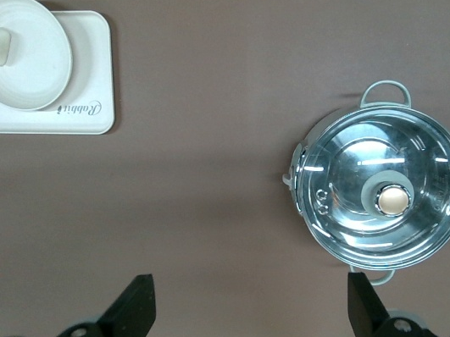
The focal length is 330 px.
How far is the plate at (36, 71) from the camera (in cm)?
58.4
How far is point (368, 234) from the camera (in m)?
0.528
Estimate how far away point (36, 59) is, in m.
0.601
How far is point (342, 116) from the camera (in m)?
0.452
